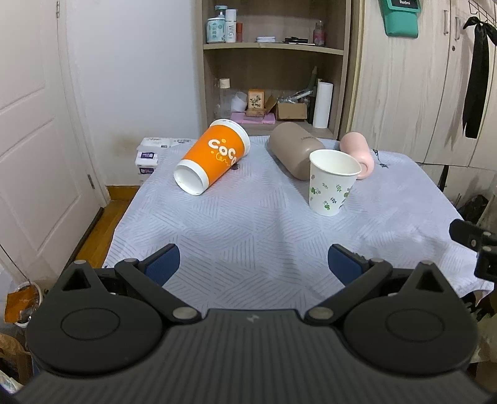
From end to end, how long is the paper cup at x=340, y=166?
The overall length of the paper cup at x=340, y=166 works out to 3.8 in.

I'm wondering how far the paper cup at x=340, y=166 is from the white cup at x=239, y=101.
Taking depth into account, the white cup at x=239, y=101 and the paper cup at x=340, y=166 are 27.9 in apart.

